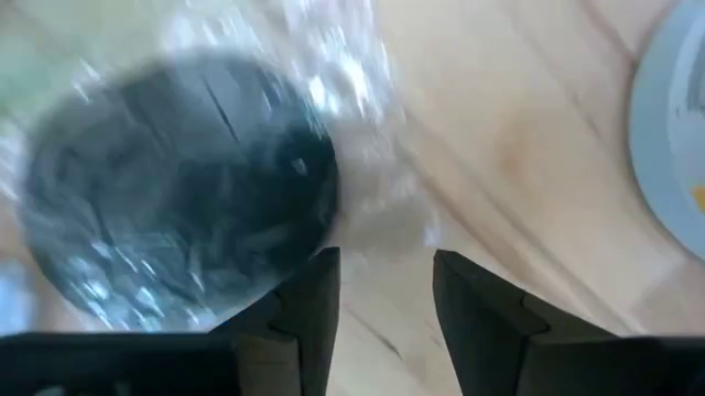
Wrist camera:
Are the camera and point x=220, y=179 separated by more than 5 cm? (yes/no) Yes
